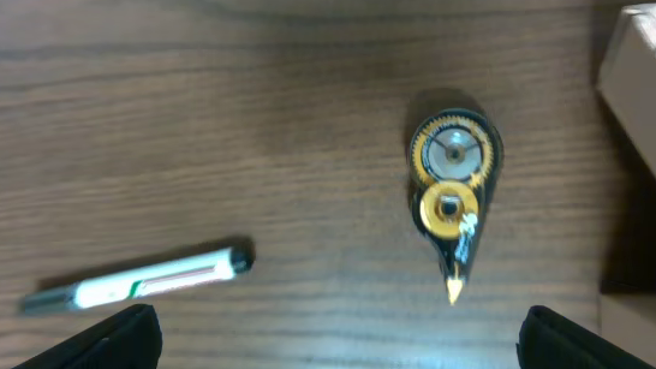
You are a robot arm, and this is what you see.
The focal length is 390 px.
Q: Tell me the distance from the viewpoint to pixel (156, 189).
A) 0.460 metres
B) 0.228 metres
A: B) 0.228 metres
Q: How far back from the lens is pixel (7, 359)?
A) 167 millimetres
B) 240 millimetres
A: B) 240 millimetres
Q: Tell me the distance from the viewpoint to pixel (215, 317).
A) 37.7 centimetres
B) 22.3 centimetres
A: B) 22.3 centimetres
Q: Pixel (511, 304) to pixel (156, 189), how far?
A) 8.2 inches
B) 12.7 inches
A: A) 8.2 inches
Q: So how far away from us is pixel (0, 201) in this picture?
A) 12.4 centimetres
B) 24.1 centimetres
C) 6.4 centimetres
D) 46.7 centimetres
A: B) 24.1 centimetres
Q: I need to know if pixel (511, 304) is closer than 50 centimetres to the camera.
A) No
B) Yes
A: B) Yes
